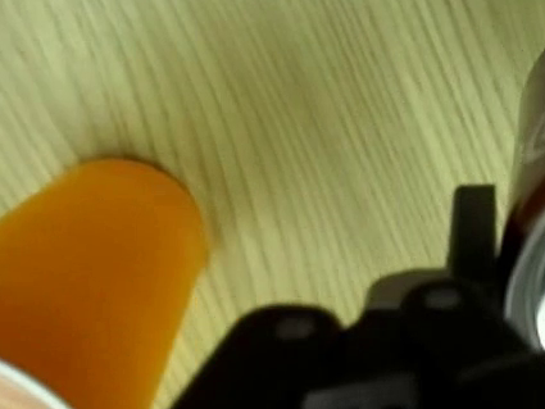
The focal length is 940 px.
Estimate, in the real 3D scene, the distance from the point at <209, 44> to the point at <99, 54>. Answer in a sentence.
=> The real-world distance between the point at <209, 44> and the point at <99, 54> is approximately 3.6 centimetres.
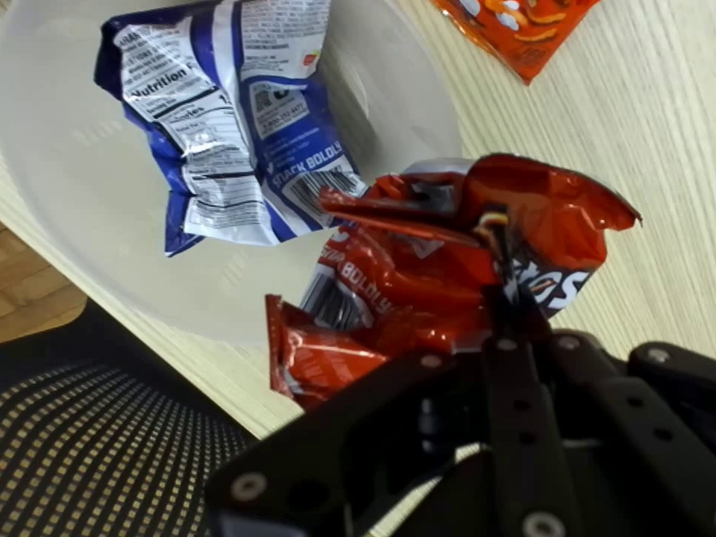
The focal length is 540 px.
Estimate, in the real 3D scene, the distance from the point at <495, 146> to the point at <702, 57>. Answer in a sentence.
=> The real-world distance between the point at <495, 146> and the point at <702, 57> is approximately 11.8 centimetres.
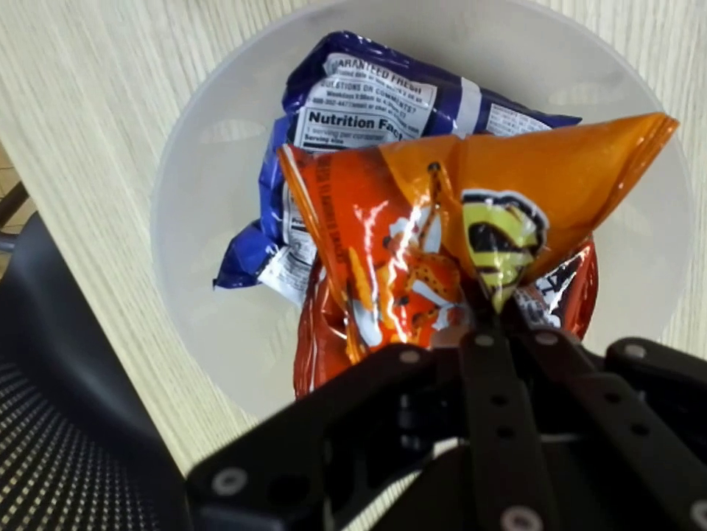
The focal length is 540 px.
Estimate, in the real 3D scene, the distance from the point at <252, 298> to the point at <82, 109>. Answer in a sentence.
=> The real-world distance between the point at <252, 298> and the point at <82, 109> is approximately 12.4 centimetres.
